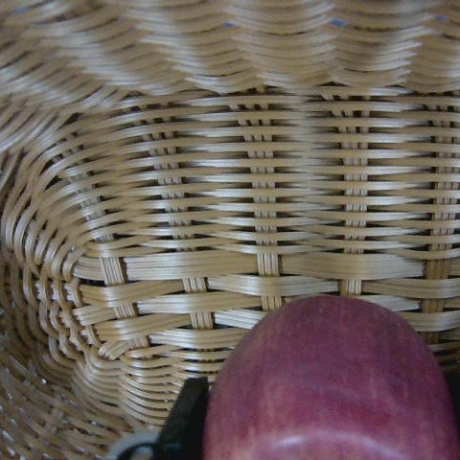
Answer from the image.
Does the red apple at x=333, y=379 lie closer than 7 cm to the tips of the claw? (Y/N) Y
